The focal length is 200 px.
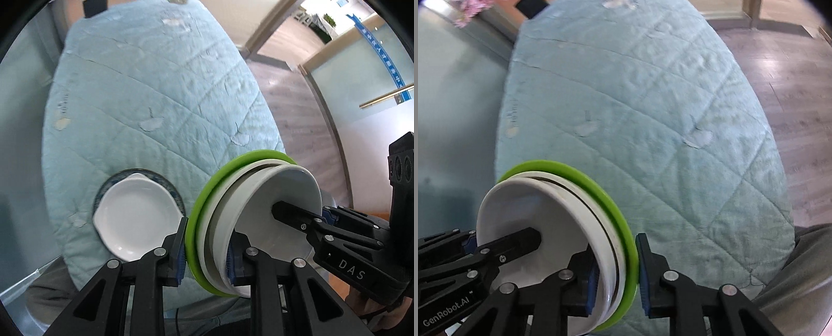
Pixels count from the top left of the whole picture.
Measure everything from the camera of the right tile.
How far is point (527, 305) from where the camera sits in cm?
5.5

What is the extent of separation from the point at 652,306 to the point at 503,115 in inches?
23.00

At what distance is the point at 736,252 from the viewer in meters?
0.237

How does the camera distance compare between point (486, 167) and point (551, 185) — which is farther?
point (486, 167)

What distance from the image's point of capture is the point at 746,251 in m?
0.231

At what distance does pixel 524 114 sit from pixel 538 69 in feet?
0.487

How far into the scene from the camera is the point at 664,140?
0.311 m

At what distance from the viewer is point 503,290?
0.183 ft

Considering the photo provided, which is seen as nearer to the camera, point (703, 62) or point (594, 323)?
point (594, 323)

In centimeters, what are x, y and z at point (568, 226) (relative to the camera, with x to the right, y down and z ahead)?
(-3.8, 3.9, 12.3)

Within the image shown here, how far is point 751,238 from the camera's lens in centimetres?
23.2

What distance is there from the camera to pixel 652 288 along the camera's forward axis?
69 mm

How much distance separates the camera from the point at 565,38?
465 mm

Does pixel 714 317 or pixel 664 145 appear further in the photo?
pixel 664 145

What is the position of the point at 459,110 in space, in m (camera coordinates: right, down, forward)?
(-0.744, -0.287, 0.609)

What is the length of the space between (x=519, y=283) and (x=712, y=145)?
305mm

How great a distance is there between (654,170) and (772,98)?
867mm
